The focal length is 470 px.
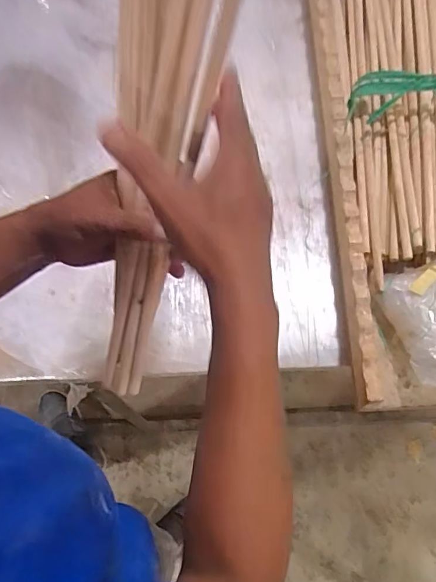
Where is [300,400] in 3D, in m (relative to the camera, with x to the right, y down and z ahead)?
(0.251, 0.337, 1.379)

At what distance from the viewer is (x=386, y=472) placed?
4.272 feet

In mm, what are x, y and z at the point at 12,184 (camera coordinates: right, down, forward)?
(-335, -164, 826)

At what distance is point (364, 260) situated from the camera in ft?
2.21

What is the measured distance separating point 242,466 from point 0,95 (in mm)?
863

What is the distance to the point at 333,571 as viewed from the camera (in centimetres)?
120.2

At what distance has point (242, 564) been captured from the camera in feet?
0.92

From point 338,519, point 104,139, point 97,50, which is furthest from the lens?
point 338,519

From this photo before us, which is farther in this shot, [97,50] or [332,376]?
[332,376]

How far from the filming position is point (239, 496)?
12.14 inches

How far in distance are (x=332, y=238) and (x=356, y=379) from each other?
9.37 inches

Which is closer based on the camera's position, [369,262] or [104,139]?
[104,139]

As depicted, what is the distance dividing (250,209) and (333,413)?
3.767ft

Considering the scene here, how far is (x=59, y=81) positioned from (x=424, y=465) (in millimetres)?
1313

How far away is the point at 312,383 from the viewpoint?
1.36 meters

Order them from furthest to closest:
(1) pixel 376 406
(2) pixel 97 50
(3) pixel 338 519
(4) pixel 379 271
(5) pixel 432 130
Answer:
(3) pixel 338 519 > (2) pixel 97 50 > (5) pixel 432 130 > (4) pixel 379 271 > (1) pixel 376 406

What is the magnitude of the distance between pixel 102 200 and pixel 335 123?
1.534 feet

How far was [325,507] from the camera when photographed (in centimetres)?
127.3

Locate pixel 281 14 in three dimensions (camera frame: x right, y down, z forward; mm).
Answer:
(124, -506, 998)

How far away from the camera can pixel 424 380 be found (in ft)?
1.95

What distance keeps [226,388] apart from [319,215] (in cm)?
49.7

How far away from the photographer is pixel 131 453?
1.35m

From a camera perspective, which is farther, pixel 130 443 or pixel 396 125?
pixel 130 443
